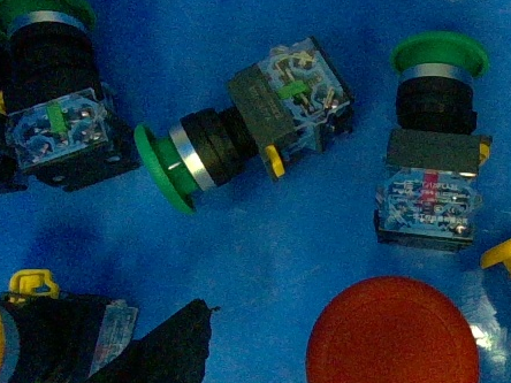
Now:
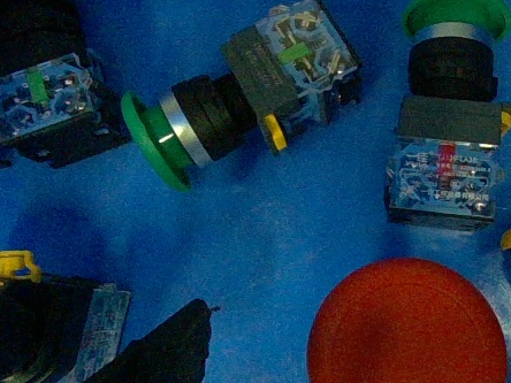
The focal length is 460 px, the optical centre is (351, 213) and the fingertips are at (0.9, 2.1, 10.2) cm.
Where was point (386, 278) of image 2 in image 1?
[376, 294]
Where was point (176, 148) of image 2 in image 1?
[184, 175]
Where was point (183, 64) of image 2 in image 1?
[189, 98]
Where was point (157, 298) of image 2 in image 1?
[162, 313]
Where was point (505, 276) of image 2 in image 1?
[485, 293]
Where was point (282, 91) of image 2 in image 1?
[282, 124]
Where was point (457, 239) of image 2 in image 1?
[441, 259]
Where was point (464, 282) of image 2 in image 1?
[446, 298]
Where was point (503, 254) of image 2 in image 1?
[483, 272]
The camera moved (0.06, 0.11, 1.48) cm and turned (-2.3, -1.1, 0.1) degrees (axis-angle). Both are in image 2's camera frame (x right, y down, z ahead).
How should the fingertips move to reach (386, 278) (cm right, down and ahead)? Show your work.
In image 1: (376, 294)
Lens distortion: small
Corrected for the turn = (376, 294) rotated by (2.3, 1.1, -0.1) degrees = (385, 275)
Parallax in y = 275 - 278 = -3 px, too small to triangulate
Depth by eye ≈ 9.1 cm
Right of the camera = (x - centre x) · depth / focal length = (386 - 351) · 9.1 / 460 = 0.7 cm
Down from the camera = (y - centre y) · depth / focal length = (278 - 213) · 9.1 / 460 = 1.3 cm
From the fingertips = (right, down, depth) - fingertips = (0.7, 1.3, 9.1) - (0.9, 2.1, 10.2) = (-0.2, -0.8, -1.1) cm
Between the fingers? maybe
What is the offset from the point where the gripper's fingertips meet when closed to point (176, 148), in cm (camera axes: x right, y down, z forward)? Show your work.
In image 1: (184, 175)
Lens distortion: small
Corrected for the turn = (184, 175) rotated by (2.3, 1.1, -0.1) degrees = (193, 157)
Parallax in x = 193 - 176 = 17 px
Pixels from centre = 193 - 351 = -158 px
Depth = (focal length · move right - pixels from centre · move ahead) / parallax = (460 · 0.06 - (-158) · 1.48) / 17 = (27.6 - (-233.84)) / 17 = 261.44 / 17 = 15.4 cm
Right of the camera = (x - centre x) · depth / focal length = (176 - 351) · 15.4 / 460 = -5.9 cm
Down from the camera = (y - centre y) · depth / focal length = (148 - 213) · 15.4 / 460 = -2.2 cm
From the fingertips = (right, down, depth) - fingertips = (-5.9, -2.2, 15.4) - (0.9, 2.1, 10.2) = (-6.8, -4.3, 5.2) cm
Between the fingers? no
